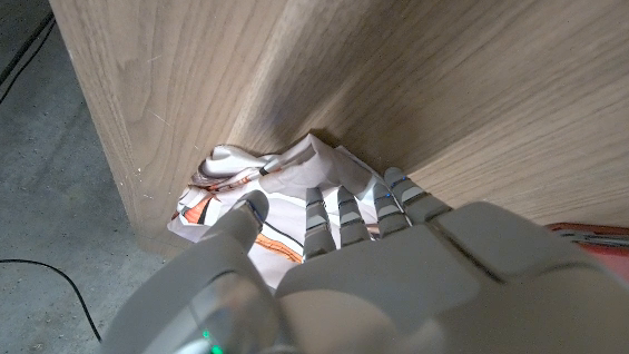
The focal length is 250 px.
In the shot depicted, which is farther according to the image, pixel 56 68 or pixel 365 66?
pixel 56 68

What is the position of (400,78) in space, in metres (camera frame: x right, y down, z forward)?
(0.046, -0.049, 0.133)

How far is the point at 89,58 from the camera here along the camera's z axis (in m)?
0.166

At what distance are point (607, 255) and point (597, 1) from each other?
19.2cm

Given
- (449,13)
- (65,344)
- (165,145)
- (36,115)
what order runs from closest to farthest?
(449,13)
(165,145)
(65,344)
(36,115)

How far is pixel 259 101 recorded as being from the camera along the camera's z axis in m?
0.168

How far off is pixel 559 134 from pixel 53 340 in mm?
1103

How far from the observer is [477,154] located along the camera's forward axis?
16.7cm

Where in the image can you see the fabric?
(243,188)

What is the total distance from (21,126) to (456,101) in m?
1.229

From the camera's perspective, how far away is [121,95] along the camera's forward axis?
191 millimetres

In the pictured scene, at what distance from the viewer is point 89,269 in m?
0.765

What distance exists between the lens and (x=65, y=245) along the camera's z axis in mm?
759

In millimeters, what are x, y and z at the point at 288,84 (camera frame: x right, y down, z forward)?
(-15, -52, 151)

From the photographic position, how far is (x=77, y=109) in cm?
88.8

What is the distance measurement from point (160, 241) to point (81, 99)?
26.54 inches

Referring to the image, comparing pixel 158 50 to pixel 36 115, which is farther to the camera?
pixel 36 115

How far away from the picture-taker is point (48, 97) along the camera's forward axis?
2.813 feet
